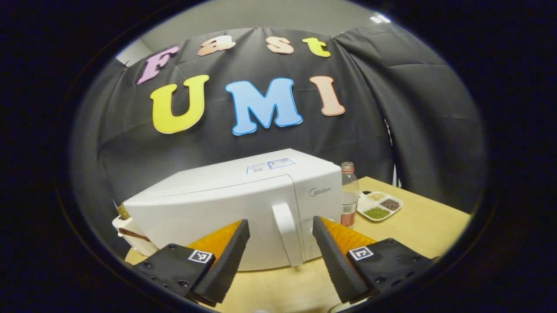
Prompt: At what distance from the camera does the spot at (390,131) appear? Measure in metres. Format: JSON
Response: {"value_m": 0.700}

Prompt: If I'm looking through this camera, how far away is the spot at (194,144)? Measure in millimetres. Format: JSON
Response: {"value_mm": 581}

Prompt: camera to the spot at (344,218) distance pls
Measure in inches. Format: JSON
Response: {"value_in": 12.5}

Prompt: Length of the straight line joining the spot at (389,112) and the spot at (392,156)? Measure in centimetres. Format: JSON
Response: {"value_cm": 35.9}

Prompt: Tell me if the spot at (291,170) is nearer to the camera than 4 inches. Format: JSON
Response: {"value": false}

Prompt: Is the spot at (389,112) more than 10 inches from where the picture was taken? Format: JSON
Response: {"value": true}

